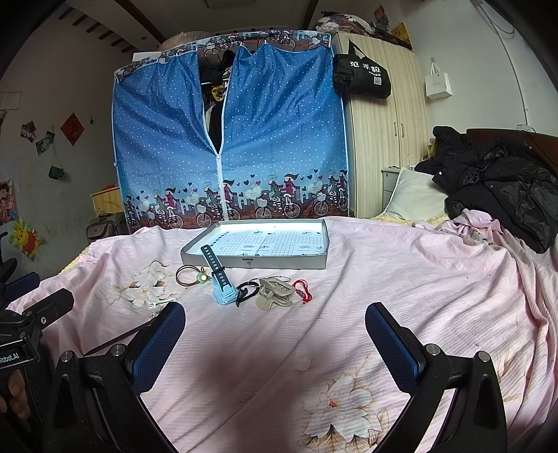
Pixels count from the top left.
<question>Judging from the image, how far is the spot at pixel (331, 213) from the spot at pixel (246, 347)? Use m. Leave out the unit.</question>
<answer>1.185</answer>
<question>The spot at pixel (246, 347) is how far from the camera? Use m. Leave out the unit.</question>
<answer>0.248</answer>
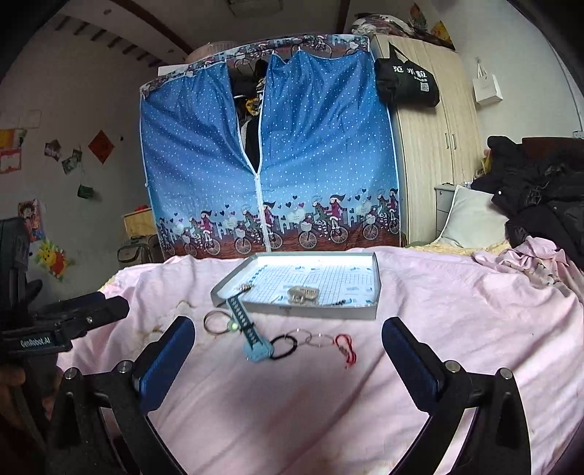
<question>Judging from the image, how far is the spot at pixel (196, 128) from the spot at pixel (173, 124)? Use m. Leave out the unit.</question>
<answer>0.188</answer>
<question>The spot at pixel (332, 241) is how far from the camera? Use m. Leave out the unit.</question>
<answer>1.201</answer>
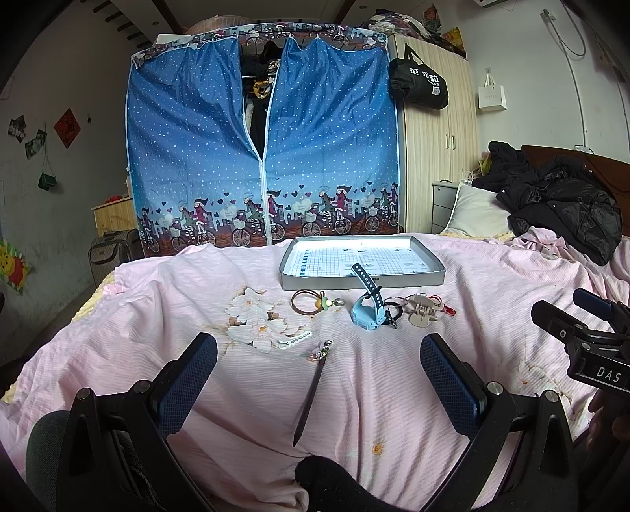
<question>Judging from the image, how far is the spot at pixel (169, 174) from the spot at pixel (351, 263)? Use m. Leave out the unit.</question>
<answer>1.044</answer>
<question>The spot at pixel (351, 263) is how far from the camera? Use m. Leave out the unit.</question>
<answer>0.584</answer>
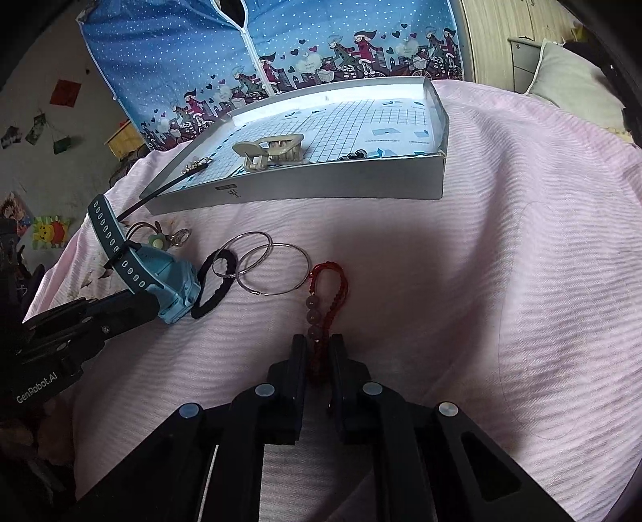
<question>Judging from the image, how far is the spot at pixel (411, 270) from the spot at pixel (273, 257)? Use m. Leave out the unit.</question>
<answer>0.082</answer>
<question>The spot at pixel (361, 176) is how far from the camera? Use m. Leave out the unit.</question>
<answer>0.143</answer>
